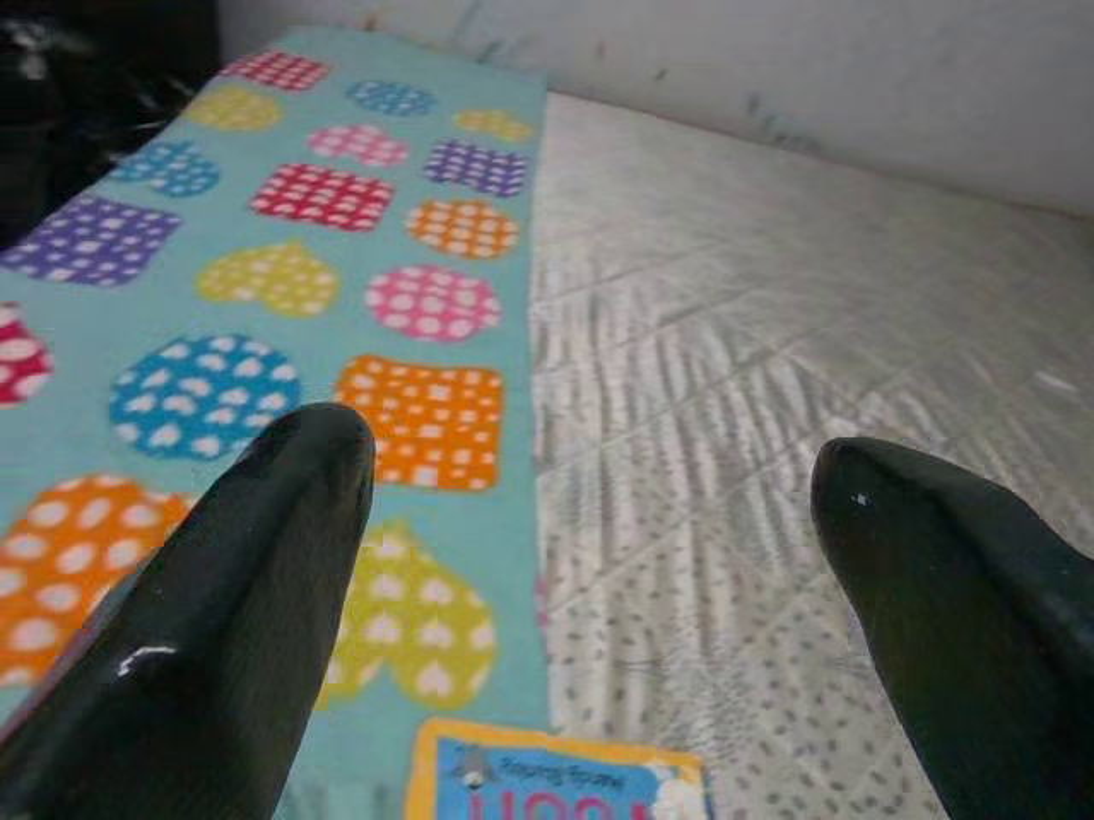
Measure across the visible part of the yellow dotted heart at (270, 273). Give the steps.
Real size ≈ 11.4 cm
Endpoints: (214, 262), (337, 288)
Size in the image = √((337 − 214)² + (288 − 262)²) = 126 px
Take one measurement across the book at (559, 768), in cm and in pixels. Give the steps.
Real size ≈ 16.1 cm
Endpoints: (412, 768), (701, 768)
Size in the image = 701 − 412 = 289 px
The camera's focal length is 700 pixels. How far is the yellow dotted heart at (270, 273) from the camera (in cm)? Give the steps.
Distance from the camera = focal length × real size ÷ size in the image = 700 × 11.4 ÷ 126 = 63.3 cm
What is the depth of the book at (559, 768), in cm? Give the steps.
Distance from the camera = focal length × real size ÷ size in the image = 700 × 16.1 ÷ 289 = 39.0 cm
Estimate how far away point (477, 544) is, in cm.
47.5
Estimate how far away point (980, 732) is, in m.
0.067
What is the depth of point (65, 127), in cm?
83.8
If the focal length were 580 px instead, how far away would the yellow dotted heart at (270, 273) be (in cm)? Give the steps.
Distance from the camera = focal length × real size ÷ size in the image = 580 × 11.4 ÷ 126 = 52.5 cm
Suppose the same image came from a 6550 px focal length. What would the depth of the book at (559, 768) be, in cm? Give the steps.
Distance from the camera = focal length × real size ÷ size in the image = 6550 × 16.1 ÷ 289 = 364.9 cm
